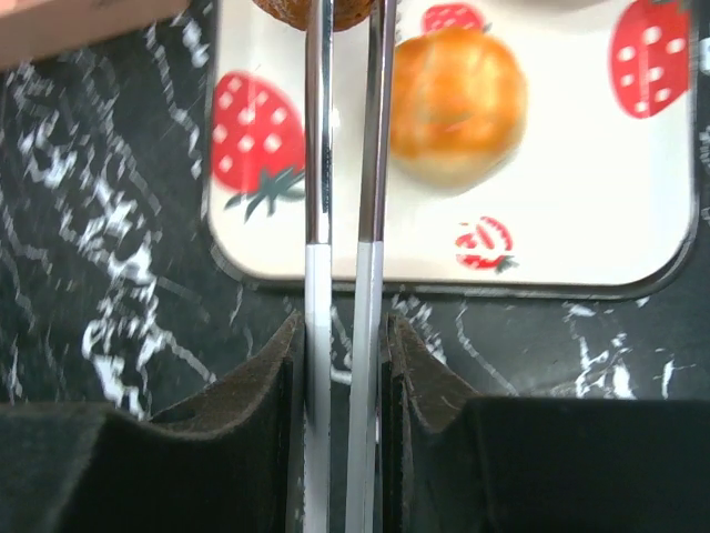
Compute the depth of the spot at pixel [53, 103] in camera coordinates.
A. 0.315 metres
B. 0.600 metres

A

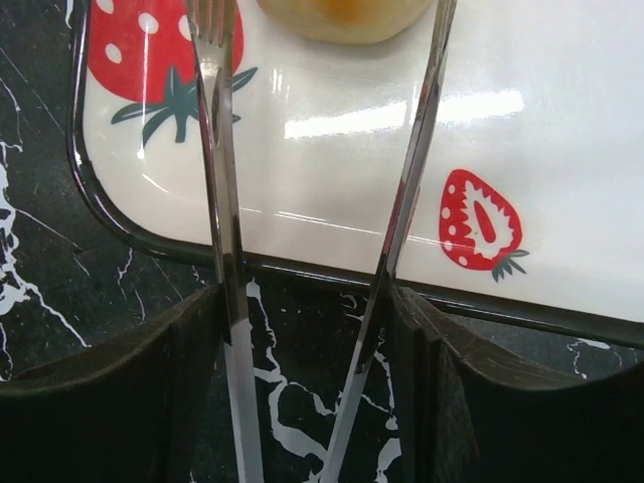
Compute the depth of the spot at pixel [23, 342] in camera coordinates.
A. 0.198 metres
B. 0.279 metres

A

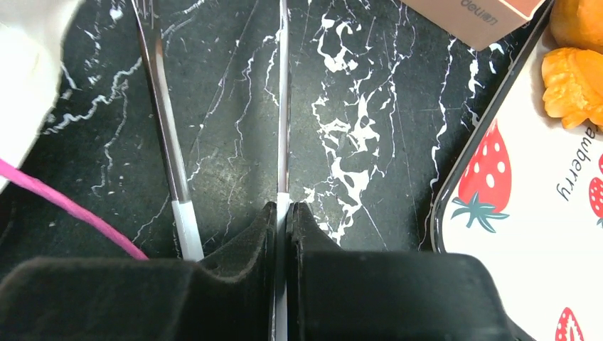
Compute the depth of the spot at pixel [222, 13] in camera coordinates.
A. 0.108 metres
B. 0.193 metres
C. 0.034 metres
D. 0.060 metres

B

